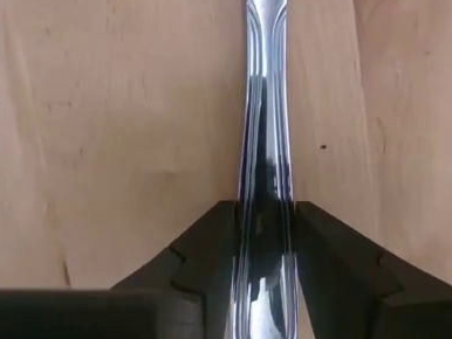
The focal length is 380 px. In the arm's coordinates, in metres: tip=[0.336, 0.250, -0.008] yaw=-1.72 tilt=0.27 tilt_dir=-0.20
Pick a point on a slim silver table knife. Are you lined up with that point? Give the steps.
Slim silver table knife: at (265, 272)
Going straight down, the gripper lands at: (271, 216)
Error right in the picture ≈ -0.002 m
Error up in the picture ≈ -0.016 m
Picture right, in the arm's axes = (cos(yaw), sin(yaw)) = (cos(-1.72), sin(-1.72)) = (-0.149, -0.989)
Picture up, in the arm's axes = (-sin(yaw), cos(yaw)) = (0.989, -0.149)
Move = error right · picture right + error up · picture up = -0.002 · (-0.149, -0.989) + (-0.016) · (0.989, -0.149) = (-0.016, 0.004) m
Goal = tip + move = (0.336, 0.250) + (-0.016, 0.004) = (0.320, 0.254) m
Distance to move = √((-0.016)² + 0.004²) = 0.016 m
Lined up (within 0.02 m)? 0.016 < 0.02, so yes
